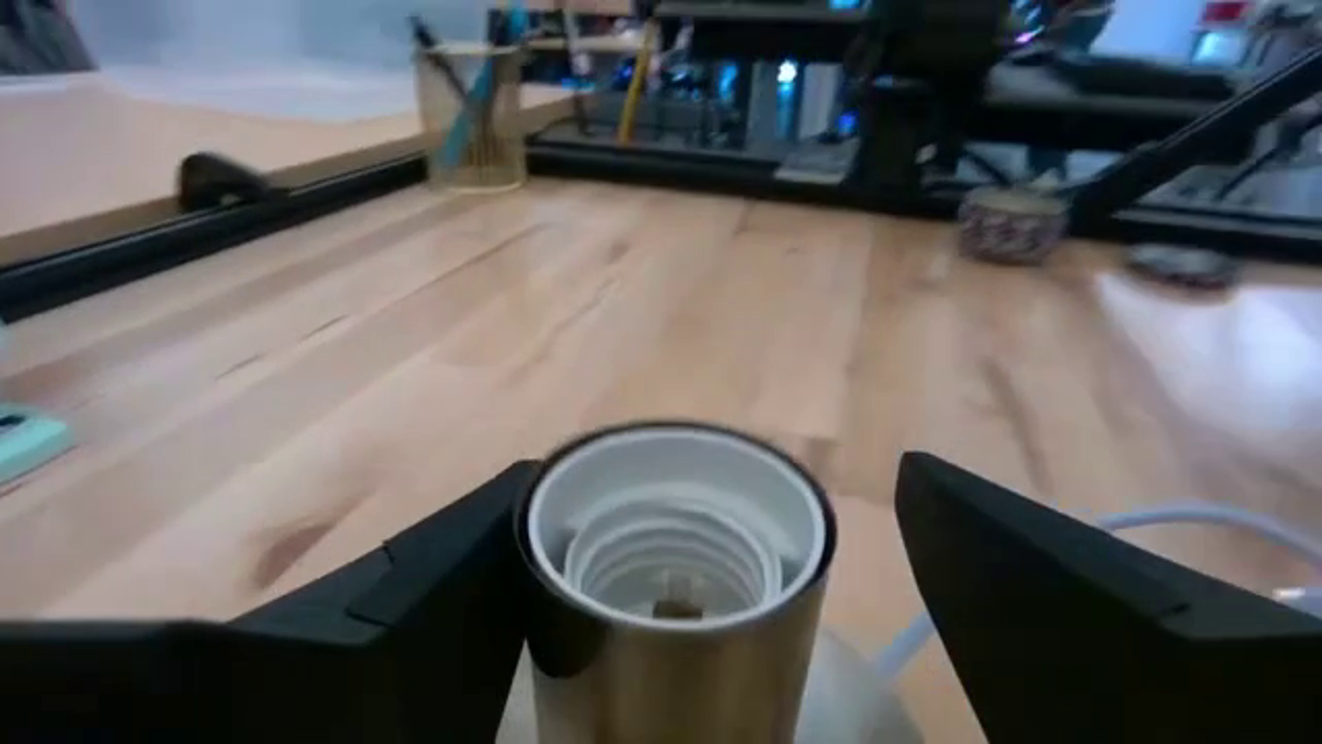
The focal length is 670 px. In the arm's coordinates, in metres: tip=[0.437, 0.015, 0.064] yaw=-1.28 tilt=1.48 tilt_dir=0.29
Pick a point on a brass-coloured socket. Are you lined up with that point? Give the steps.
Brass-coloured socket: pixel (672, 569)
Going straight down, the gripper lands at: (728, 495)
Error right in the picture: about -0.009 m
Error up in the picture: about -0.014 m
Picture right, in the arm's axes = (cos(yaw), sin(yaw)) = (cos(-1.28), sin(-1.28)) = (0.287, -0.958)
Picture up, in the arm's axes = (-sin(yaw), cos(yaw)) = (0.958, 0.287)
Move = error right * picture right + error up * picture up = -0.009 * (0.287, -0.958) + (-0.014) * (0.958, 0.287) = (-0.016, 0.005) m
Target = tip + move = (0.437, 0.015) + (-0.016, 0.005) = (0.421, 0.020) m
Distance to move = sqrt((-0.016)^2 + 0.005^2) = 0.017 m
Lined up (within 0.02 m)? 0.017 < 0.02, so yes
